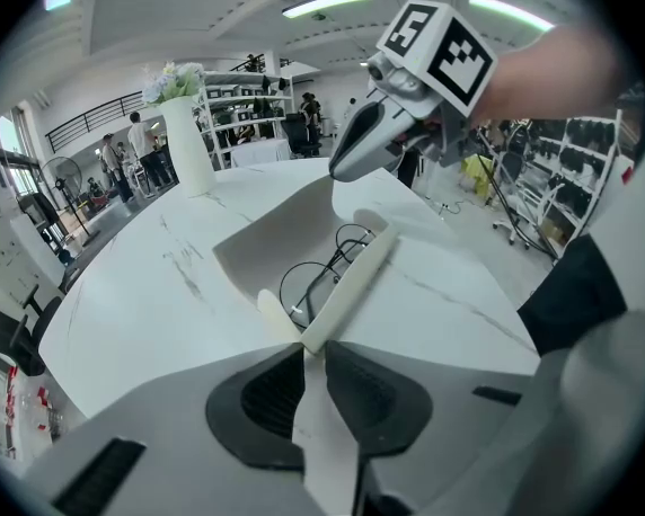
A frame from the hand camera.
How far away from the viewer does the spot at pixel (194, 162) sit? Roughly 12.3 in.
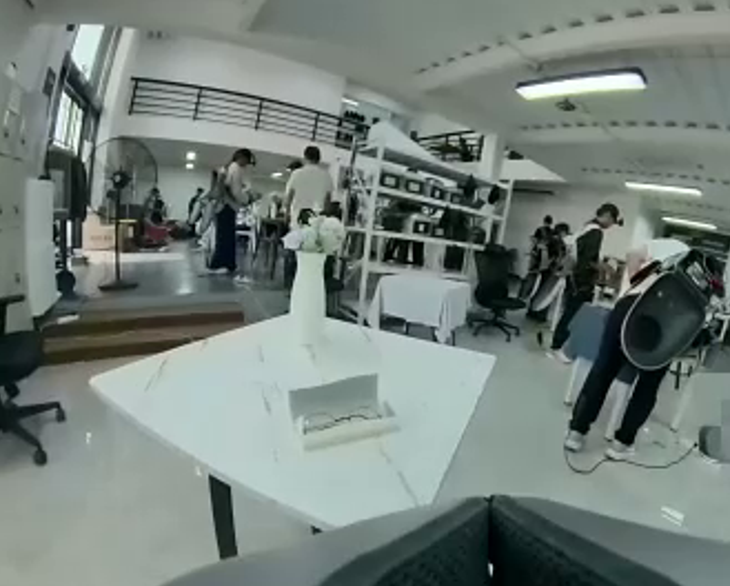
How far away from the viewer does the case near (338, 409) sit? Roughly 22.9 in.
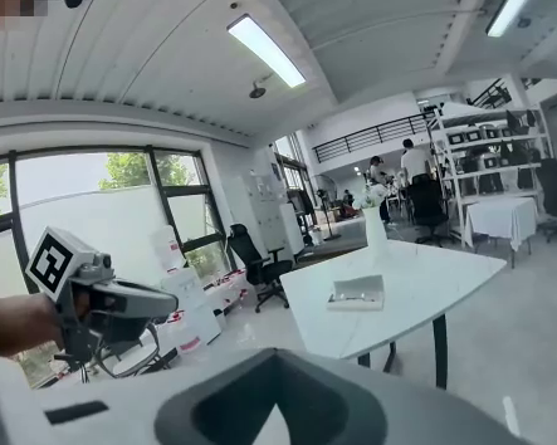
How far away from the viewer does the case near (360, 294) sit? Roughly 20.6 in.
